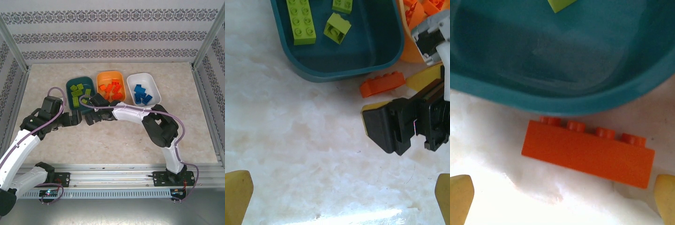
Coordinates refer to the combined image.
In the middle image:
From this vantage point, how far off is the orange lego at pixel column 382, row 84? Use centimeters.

approx. 27.2 cm

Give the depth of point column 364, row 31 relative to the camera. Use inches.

approx. 12.1 in

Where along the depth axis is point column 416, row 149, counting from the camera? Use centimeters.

approx. 30.6 cm

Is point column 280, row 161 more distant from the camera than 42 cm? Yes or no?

no

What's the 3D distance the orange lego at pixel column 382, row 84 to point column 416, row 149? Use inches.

approx. 5.0 in

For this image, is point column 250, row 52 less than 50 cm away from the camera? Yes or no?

yes

